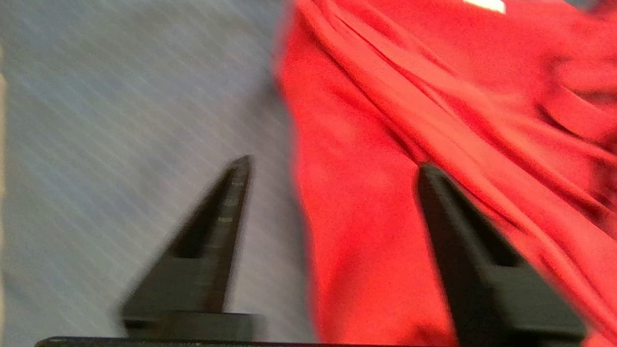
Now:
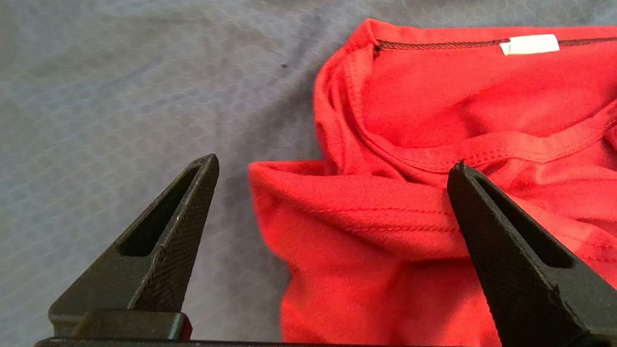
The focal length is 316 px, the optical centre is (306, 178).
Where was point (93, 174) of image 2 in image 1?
[114, 155]
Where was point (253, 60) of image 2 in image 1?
[242, 47]
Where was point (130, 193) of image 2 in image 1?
[148, 169]
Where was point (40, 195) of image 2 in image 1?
[71, 175]
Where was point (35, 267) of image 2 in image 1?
[76, 234]
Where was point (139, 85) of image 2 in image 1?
[144, 74]
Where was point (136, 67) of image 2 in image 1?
[140, 59]
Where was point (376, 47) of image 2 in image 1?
moved
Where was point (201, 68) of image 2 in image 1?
[197, 57]
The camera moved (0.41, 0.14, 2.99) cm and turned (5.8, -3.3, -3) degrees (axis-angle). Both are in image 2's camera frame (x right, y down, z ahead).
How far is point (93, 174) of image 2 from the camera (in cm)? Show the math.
Same point in image 1: (114, 155)
Lens distortion: small
Corrected for the turn = (114, 155) rotated by (-5.8, 3.3, 3) degrees = (139, 178)
Disparity in x = 139 - 93 = 46 px
Pixels from centre = 139 - 306 = -167 px
Depth = (focal length * move right - pixels from centre * move ahead) / disparity = (316 * 0.41 - (-167) * 2.99) / 46 = (129.56 - (-499.33)) / 46 = 628.89 / 46 = 13.7 cm
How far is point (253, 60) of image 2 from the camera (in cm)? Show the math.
Same point in image 1: (242, 47)
Lens distortion: small
Corrected for the turn = (242, 47) rotated by (-5.8, 3.3, 3) degrees = (268, 82)
Disparity in y = 82 - 60 = 22 px
Pixels from centre = 82 - 178 = -96 px
Depth = (focal length * move down - pixels from centre * move ahead) / disparity = (316 * 0.14 - (-96) * 2.99) / 22 = (44.24 - (-287.04)) / 22 = 331.28 / 22 = 15.1 cm
